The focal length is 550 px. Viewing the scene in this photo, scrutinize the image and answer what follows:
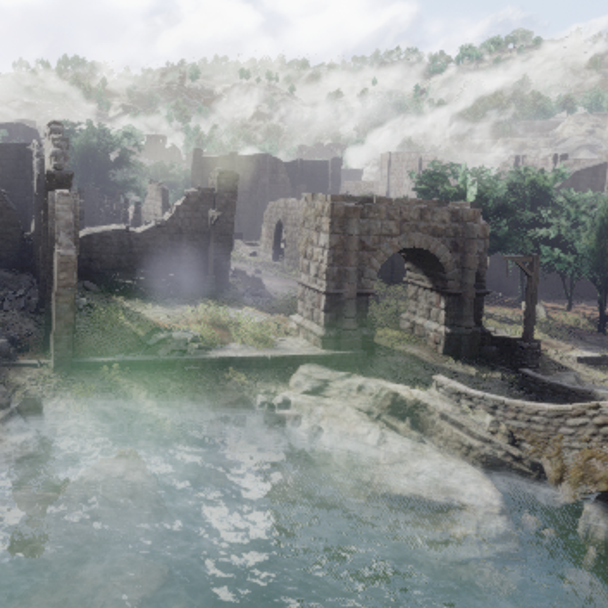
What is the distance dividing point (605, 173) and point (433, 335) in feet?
132

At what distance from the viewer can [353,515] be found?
15.4 metres

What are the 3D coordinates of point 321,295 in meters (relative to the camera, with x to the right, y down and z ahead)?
(0.57, -0.47, 22.77)

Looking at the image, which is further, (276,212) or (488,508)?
(276,212)

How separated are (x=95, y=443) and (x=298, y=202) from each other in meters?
34.3

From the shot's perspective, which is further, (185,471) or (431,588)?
(185,471)

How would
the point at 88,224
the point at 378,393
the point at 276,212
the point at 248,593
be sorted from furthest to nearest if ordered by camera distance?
1. the point at 88,224
2. the point at 276,212
3. the point at 378,393
4. the point at 248,593

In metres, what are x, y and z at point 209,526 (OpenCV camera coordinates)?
(-2.38, 5.21, 14.08)

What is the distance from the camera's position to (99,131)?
178 feet

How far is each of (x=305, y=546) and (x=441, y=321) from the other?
1345cm

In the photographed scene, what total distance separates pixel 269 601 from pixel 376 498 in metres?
4.45

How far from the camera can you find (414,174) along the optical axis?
34.5m

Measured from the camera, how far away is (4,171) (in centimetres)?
3264

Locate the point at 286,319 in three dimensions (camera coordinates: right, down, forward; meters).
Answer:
(-0.93, 0.58, 26.32)

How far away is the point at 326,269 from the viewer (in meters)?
22.3

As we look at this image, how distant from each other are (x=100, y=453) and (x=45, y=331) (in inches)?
210

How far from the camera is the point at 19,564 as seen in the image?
11667 mm

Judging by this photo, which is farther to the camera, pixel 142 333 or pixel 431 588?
pixel 142 333

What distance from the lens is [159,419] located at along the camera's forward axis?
1672 centimetres

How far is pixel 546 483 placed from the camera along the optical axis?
1665 cm

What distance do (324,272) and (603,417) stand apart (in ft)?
33.6

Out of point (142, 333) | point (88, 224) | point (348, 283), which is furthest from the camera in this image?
point (88, 224)

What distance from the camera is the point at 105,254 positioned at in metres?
28.0
